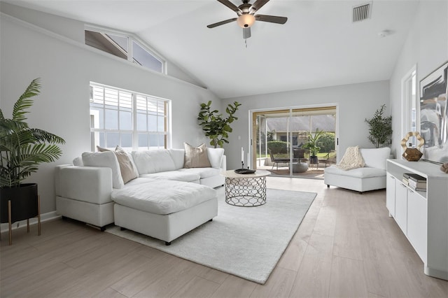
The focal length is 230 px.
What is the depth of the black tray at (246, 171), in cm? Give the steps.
Endpoints: (234, 171), (255, 171)
True size: about 34.7 cm
Apparent size = 255 - 234 = 21 px
Depth = focal length * true size / apparent size = 230 * 34.7 / 21 = 380.0 cm
